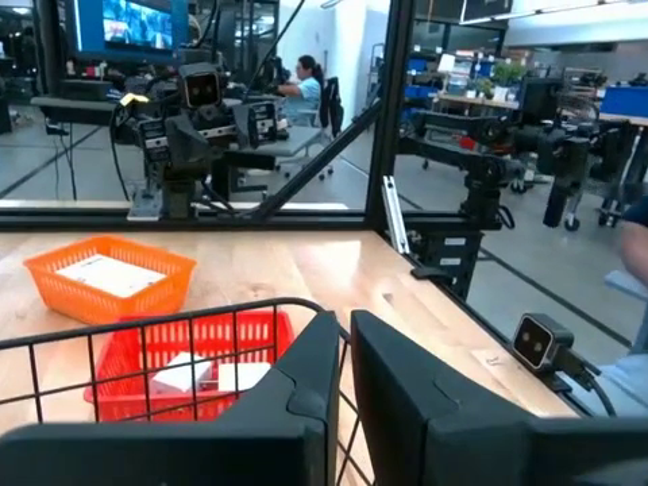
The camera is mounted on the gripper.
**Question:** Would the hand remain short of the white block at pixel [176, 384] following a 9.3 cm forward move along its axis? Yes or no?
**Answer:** Yes

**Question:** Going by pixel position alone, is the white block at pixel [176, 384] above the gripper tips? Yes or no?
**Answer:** No

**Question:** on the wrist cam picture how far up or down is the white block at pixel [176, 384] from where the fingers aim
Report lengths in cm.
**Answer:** down 16.6

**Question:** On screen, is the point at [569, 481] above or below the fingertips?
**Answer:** Below

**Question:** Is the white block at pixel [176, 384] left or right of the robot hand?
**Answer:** left

